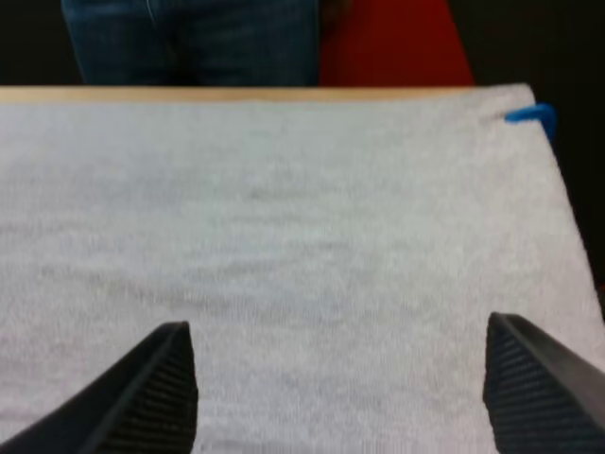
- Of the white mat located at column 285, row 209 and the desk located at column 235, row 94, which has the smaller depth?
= white mat
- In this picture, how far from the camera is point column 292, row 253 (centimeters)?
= 50.4
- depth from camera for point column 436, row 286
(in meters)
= 0.466
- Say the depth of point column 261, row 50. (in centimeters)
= 79.6
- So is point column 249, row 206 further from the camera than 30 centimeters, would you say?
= yep
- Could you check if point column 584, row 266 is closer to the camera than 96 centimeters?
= yep
